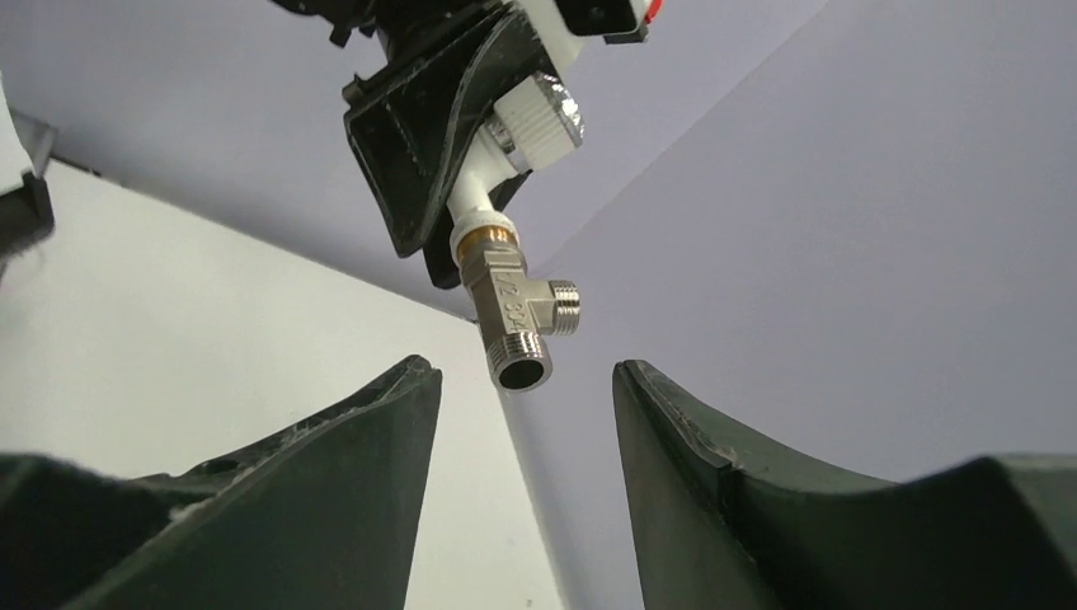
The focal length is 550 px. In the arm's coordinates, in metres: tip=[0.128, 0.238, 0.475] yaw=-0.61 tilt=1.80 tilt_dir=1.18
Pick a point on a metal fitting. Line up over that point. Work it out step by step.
Metal fitting: at (525, 308)
Spot straight below the gripper: below the picture
Error right in the picture ~ 0.000 m
Error up in the picture ~ 0.033 m
Picture right, in the arm's axes = (cos(yaw), sin(yaw)) = (cos(-0.61), sin(-0.61)) = (0.820, -0.573)
Picture up, in the arm's axes = (-sin(yaw), cos(yaw)) = (0.573, 0.820)
Move = error right * picture right + error up * picture up = 0.000 * (0.820, -0.573) + 0.033 * (0.573, 0.820) = (0.019, 0.027) m
New position = tip + move = (0.128, 0.238) + (0.019, 0.027) = (0.147, 0.265) m
Length of the move = sqrt(0.019**2 + 0.027**2) = 0.033 m
Lined up already (within 0.02 m)? 0.033 >= 0.02, so no
